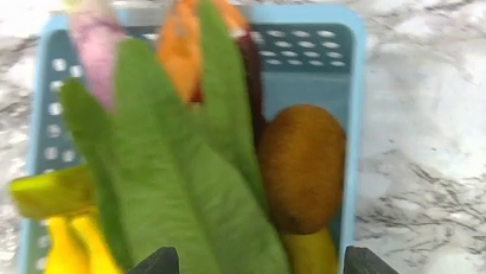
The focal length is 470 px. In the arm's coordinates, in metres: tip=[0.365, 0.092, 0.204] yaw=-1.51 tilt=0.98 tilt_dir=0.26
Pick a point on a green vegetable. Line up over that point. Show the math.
Green vegetable: at (173, 177)
Going straight down, the gripper lands at: (324, 244)
Gap right in the picture ≈ -0.051 m
Gap up in the picture ≈ 0.031 m
Picture right, in the arm's axes = (cos(yaw), sin(yaw)) = (cos(-1.51), sin(-1.51)) = (0.061, -0.998)
Picture up, in the arm's axes = (-sin(yaw), cos(yaw)) = (0.998, 0.061)
Move = gap right · picture right + gap up · picture up = -0.051 · (0.061, -0.998) + 0.031 · (0.998, 0.061) = (0.028, 0.053) m
Goal = tip + move = (0.365, 0.092) + (0.028, 0.053) = (0.393, 0.145) m
Distance to move = √(0.028² + 0.053²) = 0.060 m
Lined up already (within 0.02 m)? 0.060 ≥ 0.02, so no
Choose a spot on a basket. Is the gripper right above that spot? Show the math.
Basket: at (309, 44)
Going straight down, the gripper lands at: (324, 244)
Gap right in the picture ≈ -0.009 m
Gap up in the picture ≈ 0.120 m
Picture right, in the arm's axes = (cos(yaw), sin(yaw)) = (cos(-1.51), sin(-1.51)) = (0.061, -0.998)
Picture up, in the arm's axes = (-sin(yaw), cos(yaw)) = (0.998, 0.061)
Move = gap right · picture right + gap up · picture up = -0.009 · (0.061, -0.998) + 0.120 · (0.998, 0.061) = (0.119, 0.016) m
Goal = tip + move = (0.365, 0.092) + (0.119, 0.016) = (0.484, 0.108) m
Distance to move = √(0.119² + 0.016²) = 0.120 m
Lined up (within 0.02 m)? 0.120 ≥ 0.02, so no
